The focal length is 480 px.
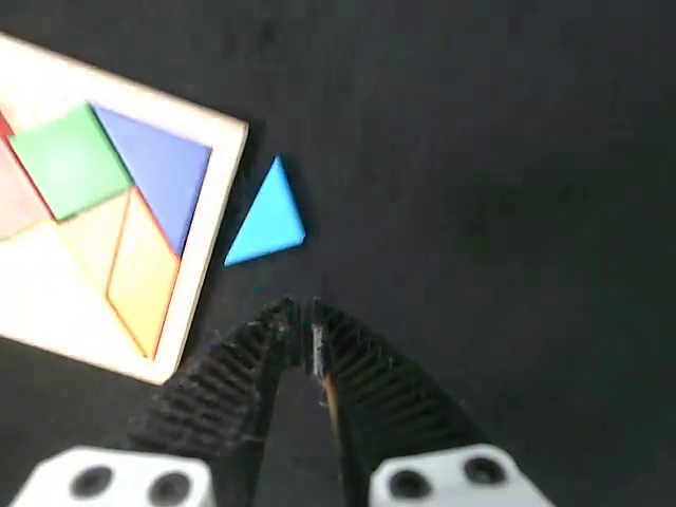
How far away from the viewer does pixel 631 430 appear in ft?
0.75

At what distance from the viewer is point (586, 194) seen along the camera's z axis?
0.20 meters

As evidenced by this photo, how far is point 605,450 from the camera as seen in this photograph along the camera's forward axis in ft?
0.76

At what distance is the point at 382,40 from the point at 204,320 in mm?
137

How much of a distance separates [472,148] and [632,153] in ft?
0.21

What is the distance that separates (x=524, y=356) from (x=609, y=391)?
4.5 centimetres

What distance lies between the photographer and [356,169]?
0.19 metres

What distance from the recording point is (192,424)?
8.8 cm

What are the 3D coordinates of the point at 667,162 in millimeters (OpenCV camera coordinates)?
(133, -34, 191)

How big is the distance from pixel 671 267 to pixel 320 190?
152 millimetres

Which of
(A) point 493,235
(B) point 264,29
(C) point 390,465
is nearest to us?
(C) point 390,465

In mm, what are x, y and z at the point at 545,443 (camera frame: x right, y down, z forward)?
(102, 94, 230)

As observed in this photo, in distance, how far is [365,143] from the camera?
0.19m

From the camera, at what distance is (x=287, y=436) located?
0.23 meters

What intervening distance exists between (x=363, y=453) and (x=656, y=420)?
0.21 metres

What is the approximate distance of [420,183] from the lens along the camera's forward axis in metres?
0.19

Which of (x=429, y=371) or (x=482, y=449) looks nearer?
(x=482, y=449)

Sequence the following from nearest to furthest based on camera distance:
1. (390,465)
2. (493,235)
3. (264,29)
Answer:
1. (390,465)
2. (264,29)
3. (493,235)

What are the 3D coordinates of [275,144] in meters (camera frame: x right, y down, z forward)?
(-0.022, -0.040, 0.190)

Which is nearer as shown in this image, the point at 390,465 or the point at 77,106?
the point at 390,465

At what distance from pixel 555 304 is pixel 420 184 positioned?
8.1cm

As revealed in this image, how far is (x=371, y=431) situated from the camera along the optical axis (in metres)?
0.09

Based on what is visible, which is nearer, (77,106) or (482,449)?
(482,449)
